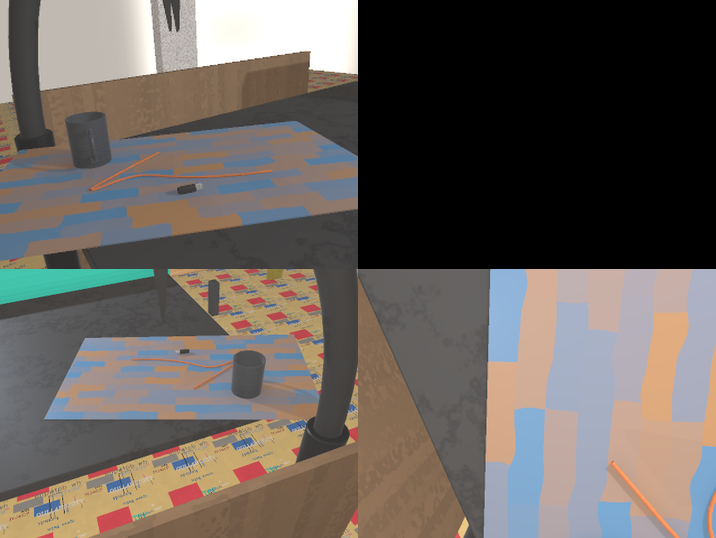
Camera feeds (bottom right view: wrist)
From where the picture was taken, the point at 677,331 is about 342 mm away.
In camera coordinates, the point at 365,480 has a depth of 657 mm.
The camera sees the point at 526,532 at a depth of 390 mm.
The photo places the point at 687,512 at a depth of 377 mm.
